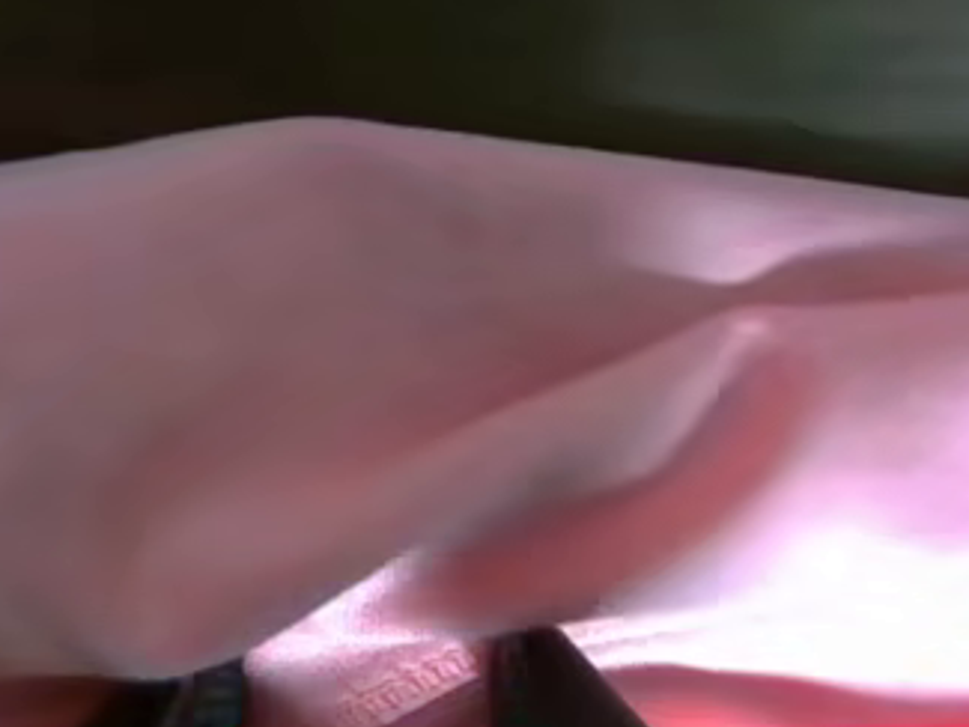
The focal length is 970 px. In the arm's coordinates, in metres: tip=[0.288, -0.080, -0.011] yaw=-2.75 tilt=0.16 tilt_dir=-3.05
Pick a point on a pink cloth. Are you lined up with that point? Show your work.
Pink cloth: at (332, 394)
Where the gripper would land: (333, 651)
Gap right in the picture ≈ 0.000 m
Gap up in the picture ≈ 0.034 m
Picture right, in the arm's axes = (cos(yaw), sin(yaw)) = (cos(-2.75), sin(-2.75)) = (-0.924, -0.382)
Picture up, in the arm's axes = (-sin(yaw), cos(yaw)) = (0.382, -0.924)
Move = gap right × picture right + gap up × picture up = 0.000 × (-0.924, -0.382) + 0.034 × (0.382, -0.924) = (0.013, -0.031) m
New position = tip + move = (0.288, -0.080) + (0.013, -0.031) = (0.301, -0.111) m
Length of the move = √(0.013² + (-0.031)²) = 0.034 m
Lined up (within 0.02 m)? 0.034 ≥ 0.02, so no
